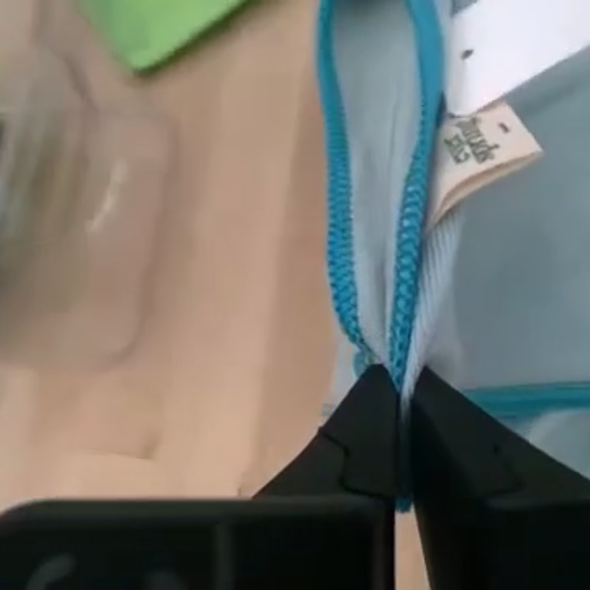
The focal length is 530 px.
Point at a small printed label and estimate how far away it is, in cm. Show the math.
Position in the image: (485, 141)
Edge pixels: (444, 121), (484, 185)
Size in the image = √((484 − 444)² + (185 − 121)²) = 75 px
Real size ≈ 1.5 cm
Distance = focal length × real size ÷ size in the image = 530 × 1.5 ÷ 75 = 10.6 cm
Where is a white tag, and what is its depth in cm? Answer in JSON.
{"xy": [515, 38], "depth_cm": 10.7}
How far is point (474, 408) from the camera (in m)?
0.083
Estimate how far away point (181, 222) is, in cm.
27.1
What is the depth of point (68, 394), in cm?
26.3
